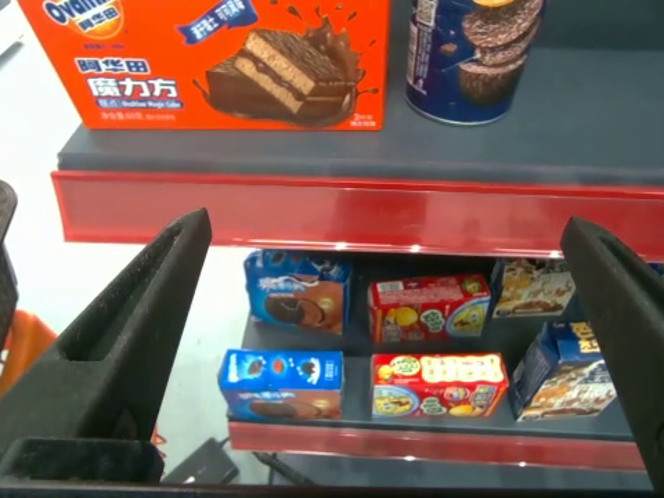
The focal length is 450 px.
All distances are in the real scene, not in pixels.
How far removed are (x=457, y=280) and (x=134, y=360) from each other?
51.0 centimetres

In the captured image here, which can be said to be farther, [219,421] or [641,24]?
[219,421]

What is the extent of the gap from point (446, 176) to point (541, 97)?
9.3 centimetres

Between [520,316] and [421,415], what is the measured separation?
0.204 m

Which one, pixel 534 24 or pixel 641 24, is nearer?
pixel 534 24

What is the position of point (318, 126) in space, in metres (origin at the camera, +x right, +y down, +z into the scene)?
(-0.007, -0.069, 0.255)

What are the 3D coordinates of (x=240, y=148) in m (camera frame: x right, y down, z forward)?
(-0.050, -0.055, 0.251)

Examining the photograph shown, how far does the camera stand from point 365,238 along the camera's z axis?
24.4 centimetres

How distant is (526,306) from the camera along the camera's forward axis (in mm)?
598

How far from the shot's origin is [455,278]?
558mm

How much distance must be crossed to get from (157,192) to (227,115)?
0.057 meters

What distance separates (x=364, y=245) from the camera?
9.76 inches

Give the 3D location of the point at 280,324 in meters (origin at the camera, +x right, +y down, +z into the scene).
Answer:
(-0.071, 0.103, 0.627)

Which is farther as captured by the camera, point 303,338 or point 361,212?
point 303,338

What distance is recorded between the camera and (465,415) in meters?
0.530

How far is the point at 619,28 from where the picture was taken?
328 mm

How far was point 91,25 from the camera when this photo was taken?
0.221 meters

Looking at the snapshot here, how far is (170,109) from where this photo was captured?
254 millimetres

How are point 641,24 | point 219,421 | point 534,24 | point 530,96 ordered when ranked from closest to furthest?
point 534,24, point 530,96, point 641,24, point 219,421

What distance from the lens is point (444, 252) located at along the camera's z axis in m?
0.245

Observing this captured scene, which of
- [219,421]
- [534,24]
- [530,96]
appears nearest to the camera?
[534,24]

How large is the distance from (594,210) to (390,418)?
1.255 ft

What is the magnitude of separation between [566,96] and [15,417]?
0.305m
